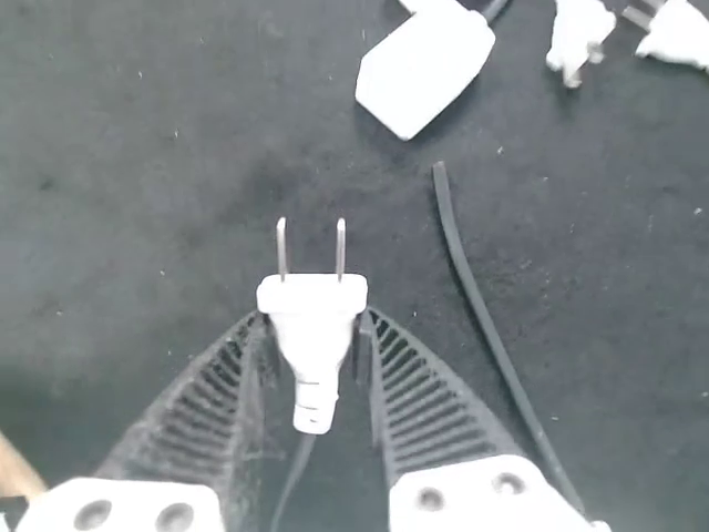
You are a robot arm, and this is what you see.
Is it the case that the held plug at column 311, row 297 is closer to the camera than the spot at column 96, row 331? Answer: Yes.
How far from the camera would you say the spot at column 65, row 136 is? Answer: 19.4 cm.
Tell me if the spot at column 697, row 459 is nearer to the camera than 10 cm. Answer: No.
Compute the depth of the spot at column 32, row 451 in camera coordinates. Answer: 16.5 cm.
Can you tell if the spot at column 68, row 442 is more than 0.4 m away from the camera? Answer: No.
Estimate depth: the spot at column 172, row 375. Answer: 17.3 cm.
